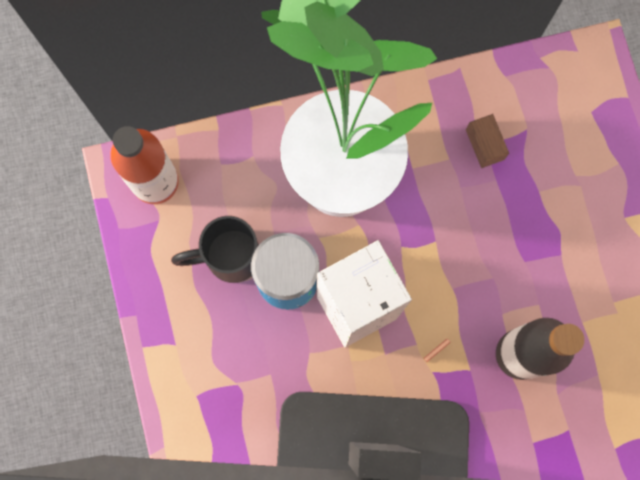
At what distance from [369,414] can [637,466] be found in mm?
317

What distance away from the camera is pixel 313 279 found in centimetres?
109.5

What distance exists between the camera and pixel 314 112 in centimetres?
111.1

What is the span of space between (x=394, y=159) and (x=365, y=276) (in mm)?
166

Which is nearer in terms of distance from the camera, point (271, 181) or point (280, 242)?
point (280, 242)

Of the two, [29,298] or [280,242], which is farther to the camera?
[29,298]

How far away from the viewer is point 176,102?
58.81 inches

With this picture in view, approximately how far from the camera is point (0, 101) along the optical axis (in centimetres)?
211.9

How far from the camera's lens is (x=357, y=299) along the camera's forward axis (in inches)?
39.12

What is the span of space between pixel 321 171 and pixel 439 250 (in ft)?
0.660

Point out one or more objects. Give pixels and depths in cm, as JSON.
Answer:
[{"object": "box", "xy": [361, 293], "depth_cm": 99.5}, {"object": "block", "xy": [487, 141], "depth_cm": 119.9}]

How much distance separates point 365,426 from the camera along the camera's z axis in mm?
1165

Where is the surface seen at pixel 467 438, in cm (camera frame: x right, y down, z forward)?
(17.0, 22.9, 116.3)

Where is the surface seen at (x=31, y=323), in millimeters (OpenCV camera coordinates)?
(-584, 169, 2038)

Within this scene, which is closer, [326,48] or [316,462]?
[326,48]

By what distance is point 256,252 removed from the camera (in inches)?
43.34

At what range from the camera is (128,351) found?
1189 millimetres

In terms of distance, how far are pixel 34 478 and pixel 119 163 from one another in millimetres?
456
